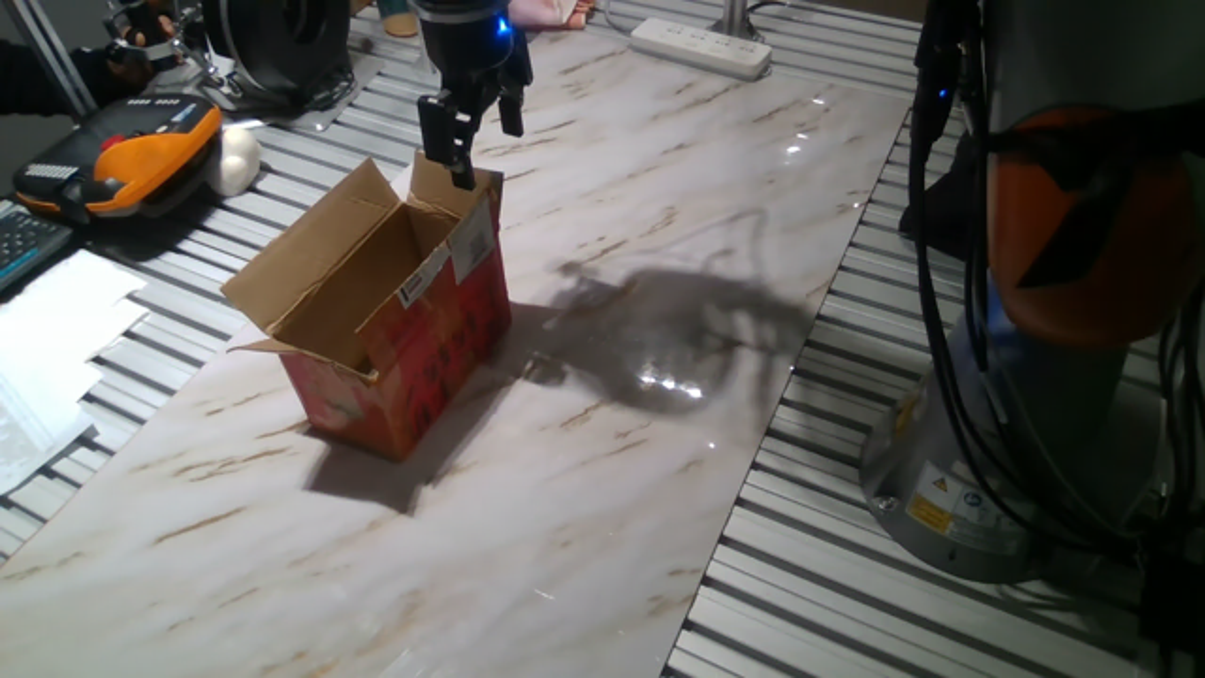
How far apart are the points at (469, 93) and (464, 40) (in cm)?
5.4
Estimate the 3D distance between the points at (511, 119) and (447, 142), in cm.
12.6
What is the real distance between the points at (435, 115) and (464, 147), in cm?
4.6
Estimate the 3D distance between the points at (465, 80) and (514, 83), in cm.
7.4
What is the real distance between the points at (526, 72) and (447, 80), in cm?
11.0
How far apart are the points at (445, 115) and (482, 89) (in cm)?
4.9
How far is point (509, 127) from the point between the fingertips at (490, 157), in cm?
4.3
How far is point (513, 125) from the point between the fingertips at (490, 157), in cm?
4.4
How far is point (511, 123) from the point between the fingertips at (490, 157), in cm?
4.4
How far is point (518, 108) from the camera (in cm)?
83.3
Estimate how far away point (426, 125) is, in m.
0.74
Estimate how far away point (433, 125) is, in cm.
73.7
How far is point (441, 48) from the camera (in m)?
0.71
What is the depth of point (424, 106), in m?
0.72
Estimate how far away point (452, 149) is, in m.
0.75
